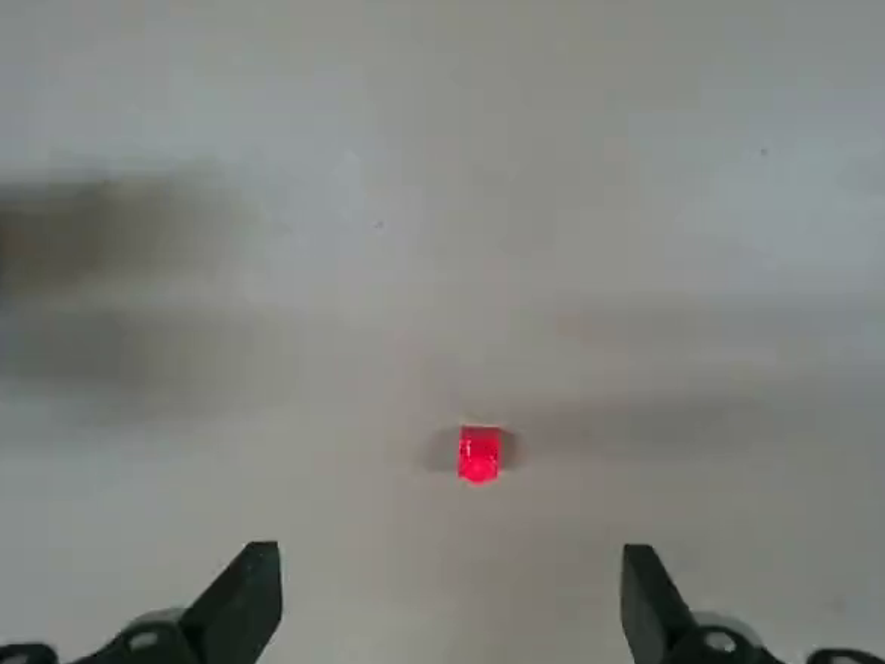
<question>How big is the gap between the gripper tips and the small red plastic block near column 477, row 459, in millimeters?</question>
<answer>About 274 mm</answer>
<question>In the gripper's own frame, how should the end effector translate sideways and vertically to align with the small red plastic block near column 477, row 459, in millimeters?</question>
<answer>2 mm to the left; 54 mm down</answer>
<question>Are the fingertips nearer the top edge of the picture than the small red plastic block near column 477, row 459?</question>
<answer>No</answer>
